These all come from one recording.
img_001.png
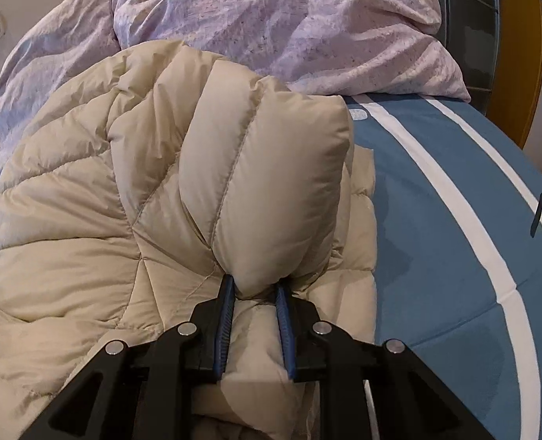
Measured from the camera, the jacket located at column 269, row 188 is 8.0 centimeters away.
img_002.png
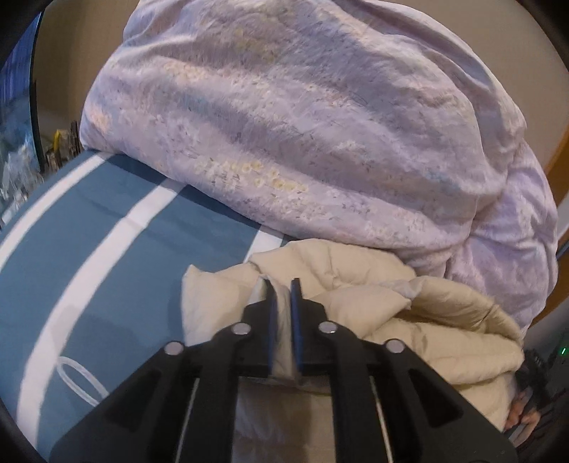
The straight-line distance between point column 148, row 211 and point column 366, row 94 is 24.8 centimeters.
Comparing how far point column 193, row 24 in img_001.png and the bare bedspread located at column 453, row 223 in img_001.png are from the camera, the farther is point column 193, row 24 in img_001.png.
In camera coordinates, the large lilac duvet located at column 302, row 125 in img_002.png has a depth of 19.0 centimeters.
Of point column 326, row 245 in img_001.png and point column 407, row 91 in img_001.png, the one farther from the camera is point column 407, row 91 in img_001.png.
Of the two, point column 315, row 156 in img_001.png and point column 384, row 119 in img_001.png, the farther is point column 384, row 119 in img_001.png.
